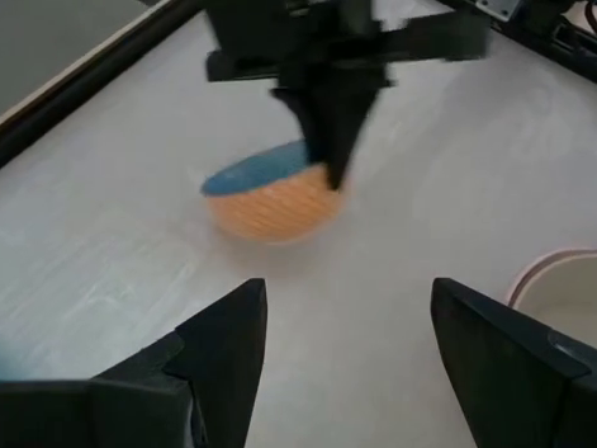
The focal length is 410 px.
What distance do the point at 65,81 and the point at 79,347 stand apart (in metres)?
0.252

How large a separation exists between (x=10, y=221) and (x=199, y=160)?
170 millimetres

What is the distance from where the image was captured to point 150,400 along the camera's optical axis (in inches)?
1.88

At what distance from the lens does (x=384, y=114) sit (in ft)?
1.589

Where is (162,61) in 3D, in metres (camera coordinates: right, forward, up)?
(-0.151, 0.462, 0.181)

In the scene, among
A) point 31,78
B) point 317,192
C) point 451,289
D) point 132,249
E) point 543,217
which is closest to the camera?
point 451,289

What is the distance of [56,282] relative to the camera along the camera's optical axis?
1.108 ft

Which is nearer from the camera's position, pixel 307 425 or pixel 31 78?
pixel 307 425

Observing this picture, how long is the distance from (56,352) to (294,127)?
30.5cm

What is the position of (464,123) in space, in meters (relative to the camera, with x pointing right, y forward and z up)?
(0.205, 0.500, 0.124)

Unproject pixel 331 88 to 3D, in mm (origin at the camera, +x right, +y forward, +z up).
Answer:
(20, 244, 81)

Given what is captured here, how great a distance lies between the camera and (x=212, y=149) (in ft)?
1.388

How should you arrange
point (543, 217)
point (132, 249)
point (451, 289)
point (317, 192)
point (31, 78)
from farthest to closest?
point (31, 78) → point (543, 217) → point (132, 249) → point (317, 192) → point (451, 289)

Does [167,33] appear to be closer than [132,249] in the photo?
No

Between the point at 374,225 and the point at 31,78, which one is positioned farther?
the point at 31,78

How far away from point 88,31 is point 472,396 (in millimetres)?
1635

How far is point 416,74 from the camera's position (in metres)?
0.526

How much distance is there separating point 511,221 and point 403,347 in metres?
0.198

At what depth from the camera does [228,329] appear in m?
0.076

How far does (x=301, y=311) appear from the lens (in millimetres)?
360

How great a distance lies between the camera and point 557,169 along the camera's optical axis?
1.606ft

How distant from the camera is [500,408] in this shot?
7.3 cm

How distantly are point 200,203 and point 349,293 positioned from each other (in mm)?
163
